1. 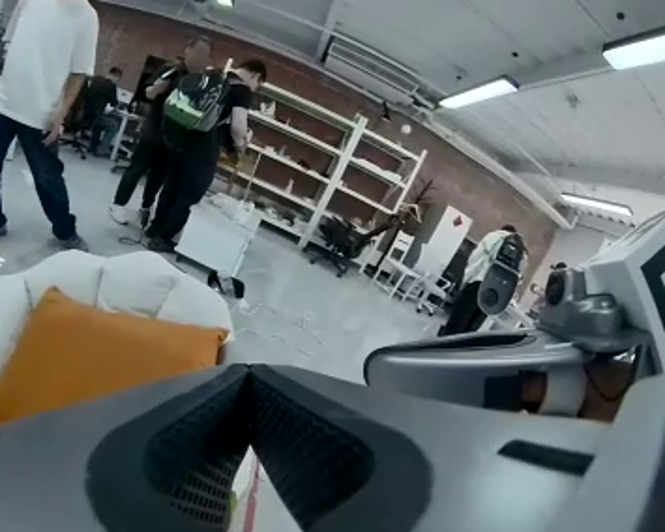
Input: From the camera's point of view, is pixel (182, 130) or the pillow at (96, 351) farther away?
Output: Pixel (182, 130)
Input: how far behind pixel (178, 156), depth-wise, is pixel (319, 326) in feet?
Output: 2.0 ft
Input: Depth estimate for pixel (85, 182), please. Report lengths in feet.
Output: 6.4 ft
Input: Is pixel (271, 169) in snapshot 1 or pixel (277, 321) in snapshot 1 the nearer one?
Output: Pixel (277, 321) in snapshot 1
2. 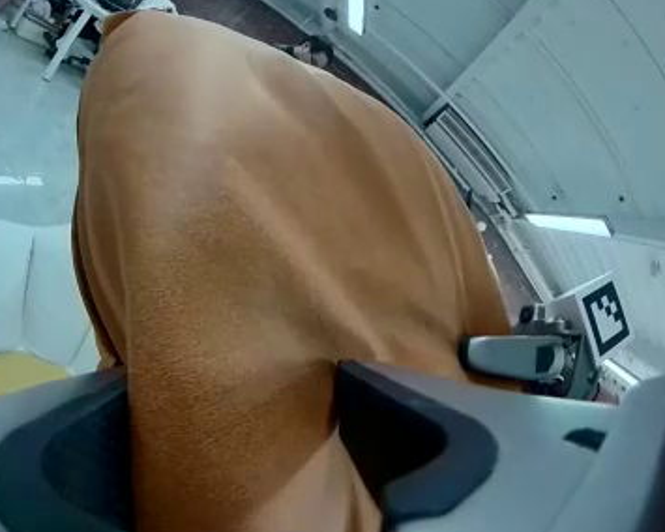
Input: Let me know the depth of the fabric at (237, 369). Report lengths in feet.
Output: 0.2 ft
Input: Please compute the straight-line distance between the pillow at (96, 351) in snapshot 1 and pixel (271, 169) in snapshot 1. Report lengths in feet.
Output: 11.9 ft
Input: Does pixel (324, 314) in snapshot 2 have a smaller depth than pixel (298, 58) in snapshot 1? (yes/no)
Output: Yes
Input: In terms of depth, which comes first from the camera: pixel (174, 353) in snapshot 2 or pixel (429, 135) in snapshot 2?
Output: Pixel (174, 353) in snapshot 2
